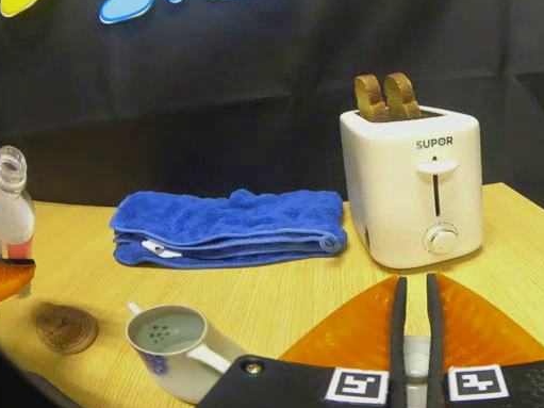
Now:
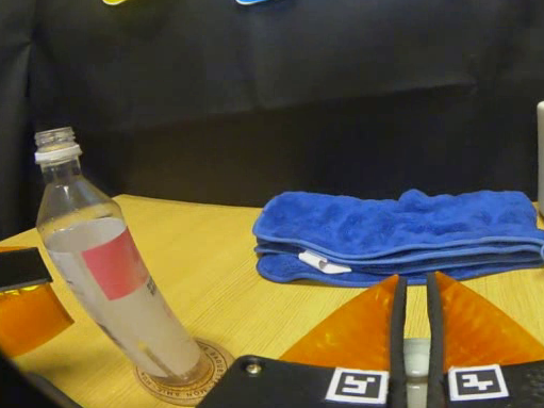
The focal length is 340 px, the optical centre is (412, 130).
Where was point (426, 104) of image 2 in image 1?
[247, 114]
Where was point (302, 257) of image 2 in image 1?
[145, 244]
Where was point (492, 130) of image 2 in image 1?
[305, 136]
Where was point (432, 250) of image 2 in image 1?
[239, 239]
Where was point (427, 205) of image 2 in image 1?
[249, 202]
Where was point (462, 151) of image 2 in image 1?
[280, 156]
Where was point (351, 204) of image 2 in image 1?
[190, 201]
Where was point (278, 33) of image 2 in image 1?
[131, 50]
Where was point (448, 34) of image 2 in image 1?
[267, 52]
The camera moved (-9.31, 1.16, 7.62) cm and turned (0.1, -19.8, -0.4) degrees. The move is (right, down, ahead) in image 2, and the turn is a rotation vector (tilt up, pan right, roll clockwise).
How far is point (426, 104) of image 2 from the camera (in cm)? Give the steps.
In image 1: (247, 114)
Lens distortion: too large to triangulate
Depth by eye ~ 45.2 cm
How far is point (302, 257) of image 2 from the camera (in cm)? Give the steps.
In image 1: (145, 244)
Lens distortion: too large to triangulate
Depth by eye ~ 30.5 cm
